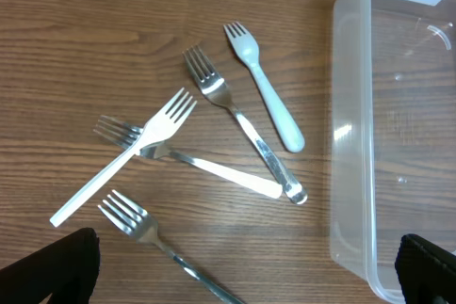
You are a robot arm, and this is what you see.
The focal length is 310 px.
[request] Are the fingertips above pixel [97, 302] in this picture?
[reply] Yes
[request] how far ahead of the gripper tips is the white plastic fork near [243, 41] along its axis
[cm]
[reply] 26.7 centimetres
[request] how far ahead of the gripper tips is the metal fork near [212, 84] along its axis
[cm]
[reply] 23.5 centimetres
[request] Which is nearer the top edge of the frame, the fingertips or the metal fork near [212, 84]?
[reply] The metal fork near [212, 84]
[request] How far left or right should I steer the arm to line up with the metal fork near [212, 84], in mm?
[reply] Left by 38 millimetres
